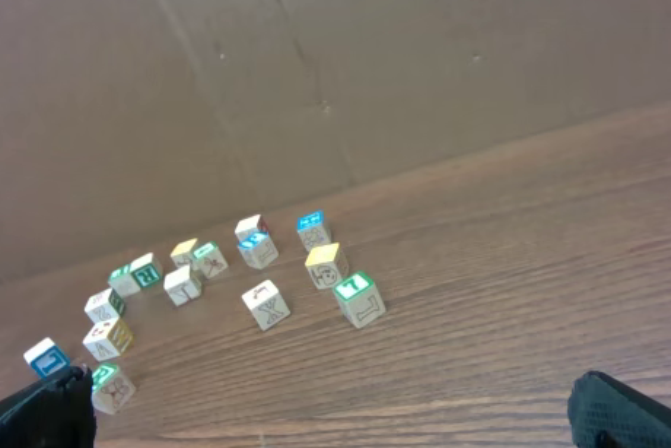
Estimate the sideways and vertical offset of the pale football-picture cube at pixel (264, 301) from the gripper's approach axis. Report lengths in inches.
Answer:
left by 3.0, down by 6.8
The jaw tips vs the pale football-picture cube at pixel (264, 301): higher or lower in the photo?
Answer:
lower
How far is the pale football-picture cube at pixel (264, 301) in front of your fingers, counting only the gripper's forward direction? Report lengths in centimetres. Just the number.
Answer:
29.0
